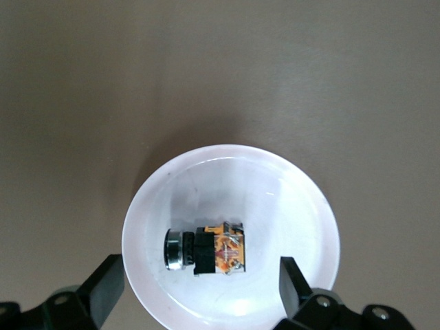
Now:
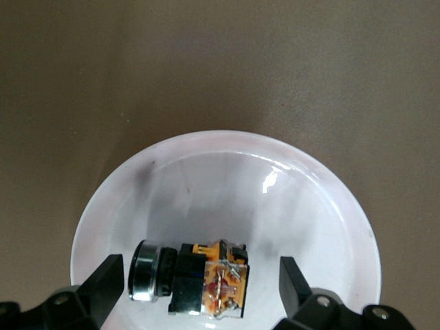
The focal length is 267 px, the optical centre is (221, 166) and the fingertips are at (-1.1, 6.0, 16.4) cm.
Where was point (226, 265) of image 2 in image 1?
[228, 236]
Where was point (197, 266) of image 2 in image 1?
[209, 239]
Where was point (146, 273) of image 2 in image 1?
[176, 249]
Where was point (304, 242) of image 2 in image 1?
[283, 215]
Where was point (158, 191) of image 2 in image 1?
[175, 193]
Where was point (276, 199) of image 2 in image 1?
[259, 188]
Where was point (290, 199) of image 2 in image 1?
[268, 186]
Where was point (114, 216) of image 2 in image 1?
[147, 215]
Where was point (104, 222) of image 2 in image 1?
[140, 220]
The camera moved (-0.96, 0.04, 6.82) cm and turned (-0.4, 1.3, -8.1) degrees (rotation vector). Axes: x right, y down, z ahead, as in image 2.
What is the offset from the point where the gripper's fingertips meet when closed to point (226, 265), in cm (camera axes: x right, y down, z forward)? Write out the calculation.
In image 1: (228, 236)
Lens distortion: small
With the camera's turn undone = (228, 236) rotated by (0.4, -1.3, 8.1) degrees = (212, 234)
Shift in y = 234 − 265 = -31 px
Pixels from centre = 234 − 166 = 68 px
Depth = (focal length × move down − pixels from centre × move ahead) ÷ shift = (267 × 0.04 − 68 × 6.82) ÷ (-31) = (10.68 − 463.76) ÷ (-31) = -453.08 ÷ (-31) = 14.6 cm
Right of the camera = (x − centre x) × depth ÷ focal length = (226 − 221) × 14.6 ÷ 267 = 0.3 cm
Down from the camera = (y − centre y) × depth ÷ focal length = (265 − 166) × 14.6 ÷ 267 = 5.4 cm
Offset = (right, down, depth) − fingertips = (0.3, 5.4, 14.6) − (-1.1, 6.0, 16.4) = (1.4, -0.6, -1.8) cm
If I closed now, would that point be between the fingertips? yes
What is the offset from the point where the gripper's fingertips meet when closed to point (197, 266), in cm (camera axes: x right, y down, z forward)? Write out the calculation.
In image 1: (209, 239)
Lens distortion: small
With the camera's turn undone = (209, 239) rotated by (0.4, -1.3, 8.1) degrees = (193, 234)
Shift in y = 234 − 266 = -32 px
Pixels from centre = 234 − 166 = 68 px
Depth = (focal length × move down − pixels from centre × move ahead) ÷ shift = (267 × 0.04 − 68 × 6.82) ÷ (-32) = (10.68 − 463.76) ÷ (-32) = -453.08 ÷ (-32) = 14.2 cm
Right of the camera = (x − centre x) × depth ÷ focal length = (197 − 221) × 14.2 ÷ 267 = -1.3 cm
Down from the camera = (y − centre y) × depth ÷ focal length = (266 − 166) × 14.2 ÷ 267 = 5.3 cm
Offset = (right, down, depth) − fingertips = (-1.3, 5.3, 14.2) − (-1.1, 6.0, 16.4) = (-0.2, -0.7, -2.2) cm
If I closed now, would that point be between the fingertips? yes
